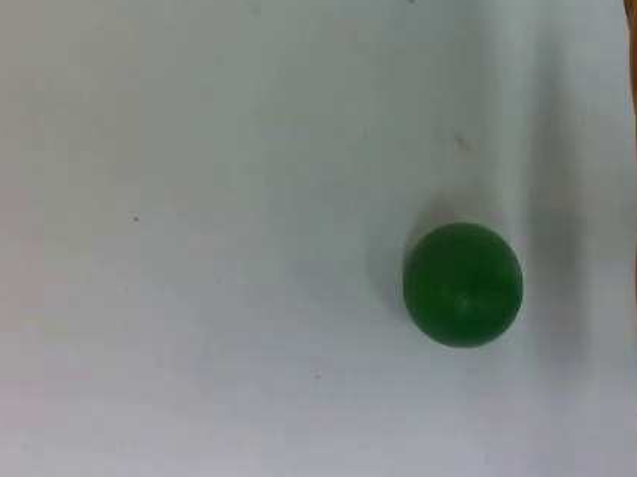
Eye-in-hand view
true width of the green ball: 4 centimeters
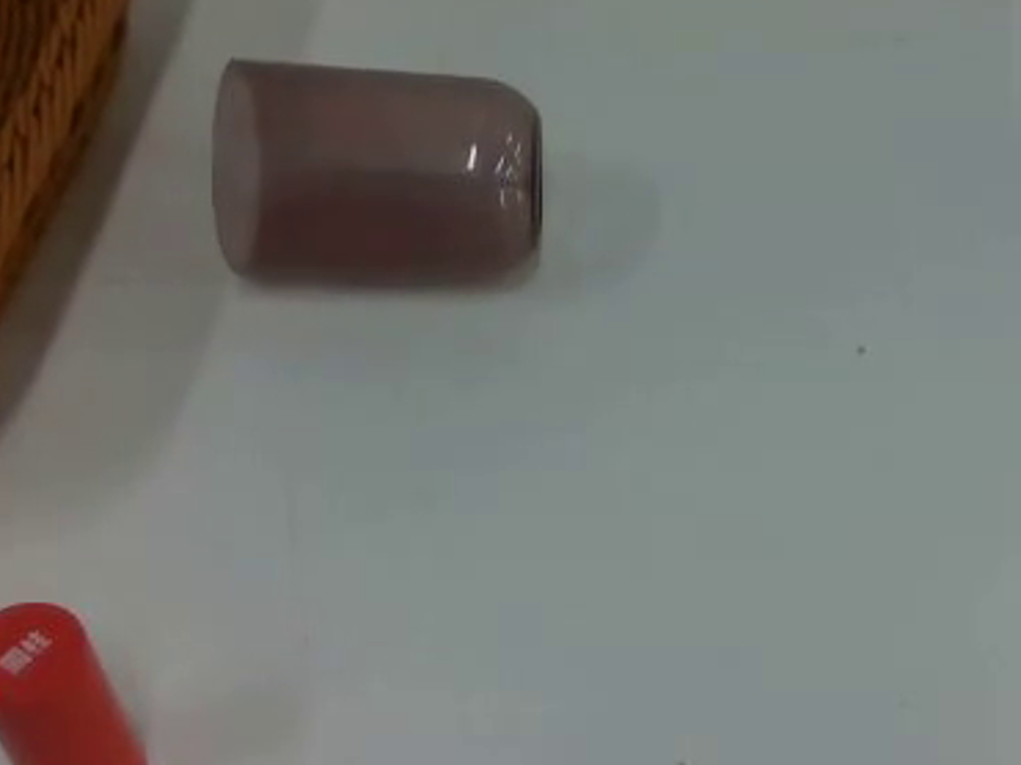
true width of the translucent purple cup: 10 centimeters
